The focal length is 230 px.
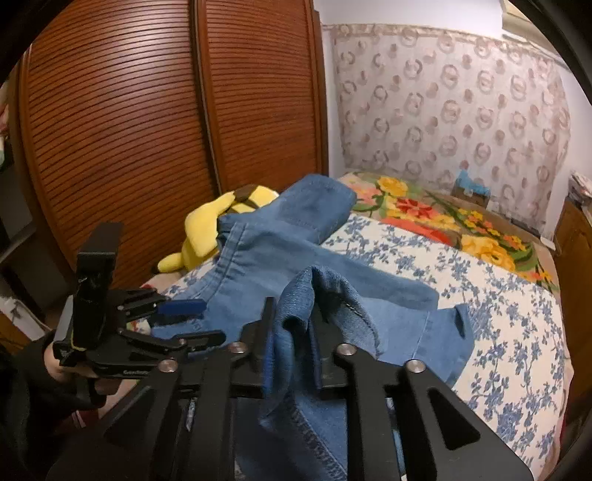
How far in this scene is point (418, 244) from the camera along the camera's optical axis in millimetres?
389

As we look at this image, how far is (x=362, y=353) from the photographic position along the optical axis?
7.1 centimetres

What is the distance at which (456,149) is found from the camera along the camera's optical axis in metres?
1.406

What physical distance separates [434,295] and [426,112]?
193.8 centimetres

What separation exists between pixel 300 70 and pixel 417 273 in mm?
1159

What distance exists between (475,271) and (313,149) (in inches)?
45.25

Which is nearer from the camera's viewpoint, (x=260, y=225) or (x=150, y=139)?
(x=260, y=225)

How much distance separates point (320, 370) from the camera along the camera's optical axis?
0.068 m

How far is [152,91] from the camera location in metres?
0.546

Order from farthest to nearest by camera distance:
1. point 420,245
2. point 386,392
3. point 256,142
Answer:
point 256,142 > point 420,245 > point 386,392

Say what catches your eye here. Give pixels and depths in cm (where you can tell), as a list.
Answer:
- bed (518, 333)
- bright flower blanket (444, 218): 96.3 cm

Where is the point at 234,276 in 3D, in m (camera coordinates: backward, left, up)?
(-0.305, 0.077, -0.043)

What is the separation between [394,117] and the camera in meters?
1.631

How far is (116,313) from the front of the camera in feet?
0.572

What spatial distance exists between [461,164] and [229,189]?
1.835 metres

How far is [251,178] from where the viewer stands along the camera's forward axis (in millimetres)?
997

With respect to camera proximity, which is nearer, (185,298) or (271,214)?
(185,298)

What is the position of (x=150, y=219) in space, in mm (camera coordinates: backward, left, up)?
(-736, 519, 95)
